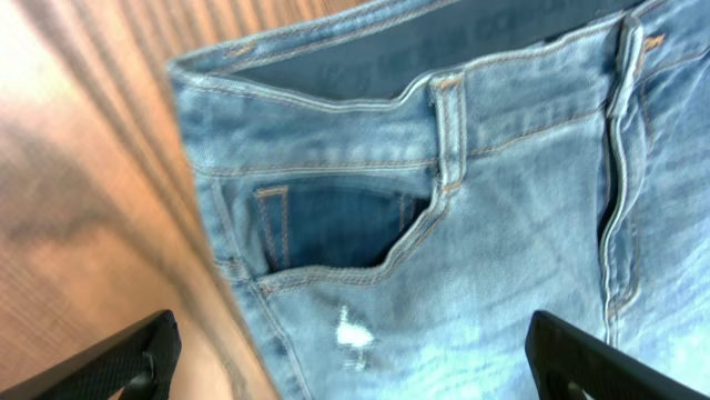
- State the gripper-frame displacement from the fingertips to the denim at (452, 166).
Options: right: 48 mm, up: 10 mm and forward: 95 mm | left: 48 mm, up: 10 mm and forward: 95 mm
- right: 48 mm, up: 10 mm and forward: 95 mm
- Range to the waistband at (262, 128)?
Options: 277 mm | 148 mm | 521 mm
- 148 mm
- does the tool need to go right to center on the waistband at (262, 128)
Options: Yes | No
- No
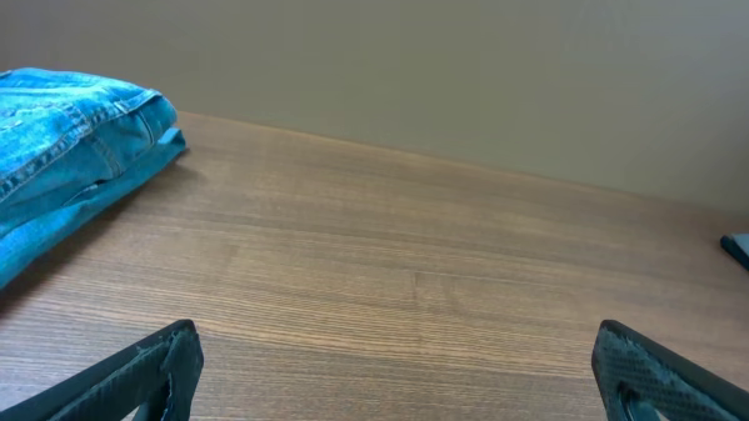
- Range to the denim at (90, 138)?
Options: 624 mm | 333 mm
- 333 mm
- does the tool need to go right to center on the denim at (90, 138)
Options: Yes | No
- No
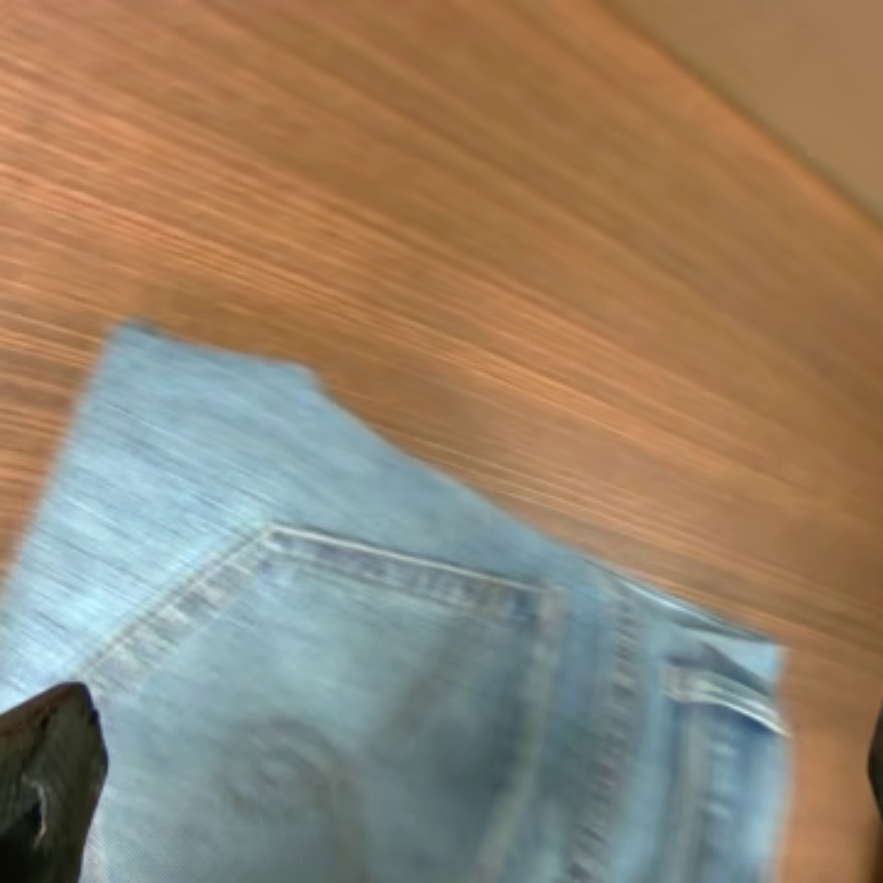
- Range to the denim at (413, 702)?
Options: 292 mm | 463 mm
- 292 mm
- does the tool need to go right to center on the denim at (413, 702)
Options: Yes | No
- No
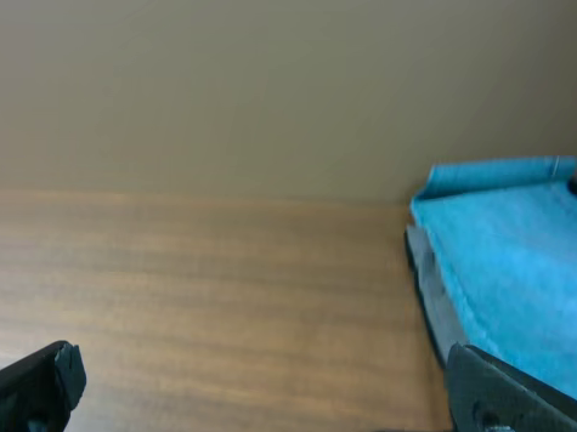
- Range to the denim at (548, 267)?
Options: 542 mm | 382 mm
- 382 mm
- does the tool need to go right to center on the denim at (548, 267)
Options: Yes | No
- Yes
